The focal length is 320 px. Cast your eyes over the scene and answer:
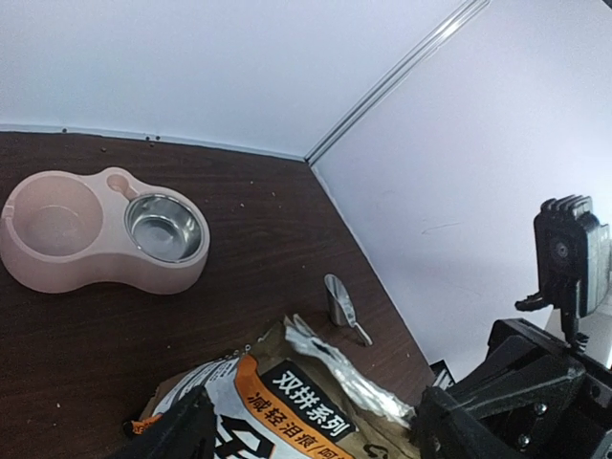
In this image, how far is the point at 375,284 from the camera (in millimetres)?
791

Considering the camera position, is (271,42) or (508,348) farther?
(271,42)

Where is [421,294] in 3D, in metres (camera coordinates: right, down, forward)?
(0.284, 0.145, 0.814)

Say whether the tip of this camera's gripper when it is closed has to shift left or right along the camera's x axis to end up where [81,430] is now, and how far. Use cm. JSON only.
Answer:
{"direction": "left", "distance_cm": 24.3}

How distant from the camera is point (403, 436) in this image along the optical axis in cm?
9.8

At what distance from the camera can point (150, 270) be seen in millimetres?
368

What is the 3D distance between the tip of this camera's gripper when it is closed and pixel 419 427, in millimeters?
37

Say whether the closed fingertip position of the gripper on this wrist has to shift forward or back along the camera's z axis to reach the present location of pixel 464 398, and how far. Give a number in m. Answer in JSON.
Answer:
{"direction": "forward", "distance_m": 0.028}

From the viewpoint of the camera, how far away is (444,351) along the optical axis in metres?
0.783

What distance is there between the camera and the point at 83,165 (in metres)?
0.411

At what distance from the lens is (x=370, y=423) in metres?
0.100

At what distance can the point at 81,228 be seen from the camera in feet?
1.158

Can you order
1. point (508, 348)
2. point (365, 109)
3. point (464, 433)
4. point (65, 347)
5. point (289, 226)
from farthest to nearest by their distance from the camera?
point (365, 109) → point (289, 226) → point (65, 347) → point (508, 348) → point (464, 433)

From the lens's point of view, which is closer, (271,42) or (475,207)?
(271,42)

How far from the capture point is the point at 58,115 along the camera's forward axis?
1.321 feet

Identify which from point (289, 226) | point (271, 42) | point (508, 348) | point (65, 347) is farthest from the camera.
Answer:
point (289, 226)

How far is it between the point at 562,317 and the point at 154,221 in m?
0.479

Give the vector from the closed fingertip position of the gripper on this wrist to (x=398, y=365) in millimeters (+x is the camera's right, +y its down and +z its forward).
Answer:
(185, 227, 566)

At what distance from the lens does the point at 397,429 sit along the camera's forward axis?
99 mm

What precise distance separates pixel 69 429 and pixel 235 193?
1.674ft

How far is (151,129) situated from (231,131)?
0.196 m

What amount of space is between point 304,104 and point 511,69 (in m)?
0.537

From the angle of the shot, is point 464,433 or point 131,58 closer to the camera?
point 464,433

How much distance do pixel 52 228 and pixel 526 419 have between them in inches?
19.83

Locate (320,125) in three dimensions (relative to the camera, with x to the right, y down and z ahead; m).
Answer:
(0.019, -0.319, 0.869)

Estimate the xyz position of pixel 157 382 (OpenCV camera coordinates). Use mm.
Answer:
(-187, 171, 327)

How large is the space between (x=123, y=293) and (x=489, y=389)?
0.405 m
